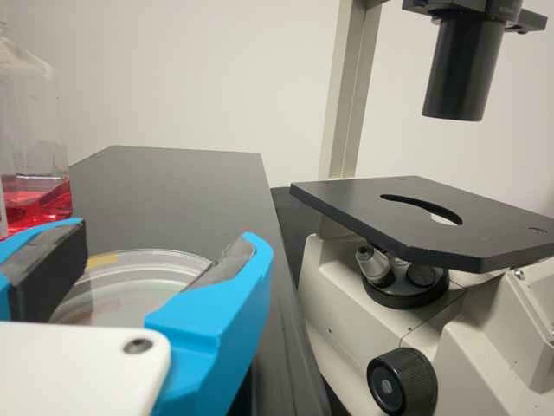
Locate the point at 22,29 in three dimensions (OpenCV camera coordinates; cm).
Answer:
(-60.8, -42.3, 90.8)

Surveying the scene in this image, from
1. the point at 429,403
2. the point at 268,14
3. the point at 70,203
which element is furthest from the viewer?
the point at 268,14

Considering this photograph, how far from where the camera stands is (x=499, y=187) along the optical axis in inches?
43.46

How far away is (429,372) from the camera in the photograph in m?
0.274

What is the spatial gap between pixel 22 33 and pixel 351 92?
0.898 metres

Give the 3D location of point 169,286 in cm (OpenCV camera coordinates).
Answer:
(-6.1, 4.5, 21.3)

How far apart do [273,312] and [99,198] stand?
0.803 ft

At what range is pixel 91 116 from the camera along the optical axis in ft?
3.220

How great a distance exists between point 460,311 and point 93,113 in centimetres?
96.8

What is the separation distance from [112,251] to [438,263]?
216 mm

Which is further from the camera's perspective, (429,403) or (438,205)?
(438,205)

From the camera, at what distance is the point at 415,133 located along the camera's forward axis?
1044 mm

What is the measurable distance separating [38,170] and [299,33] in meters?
0.838

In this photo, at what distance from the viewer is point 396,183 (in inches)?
16.31

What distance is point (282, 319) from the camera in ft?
0.656

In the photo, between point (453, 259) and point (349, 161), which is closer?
point (453, 259)

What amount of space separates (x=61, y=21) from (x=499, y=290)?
3.456ft

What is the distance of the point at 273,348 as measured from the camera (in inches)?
6.98

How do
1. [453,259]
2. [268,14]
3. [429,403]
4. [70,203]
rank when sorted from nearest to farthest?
1. [453,259]
2. [429,403]
3. [70,203]
4. [268,14]

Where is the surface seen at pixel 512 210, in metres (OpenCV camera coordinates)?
(0.216, 0.003, 0.350)

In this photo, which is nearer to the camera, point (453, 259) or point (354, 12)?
point (453, 259)

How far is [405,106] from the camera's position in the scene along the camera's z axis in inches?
40.15

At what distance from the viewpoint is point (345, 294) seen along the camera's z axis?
1.190ft
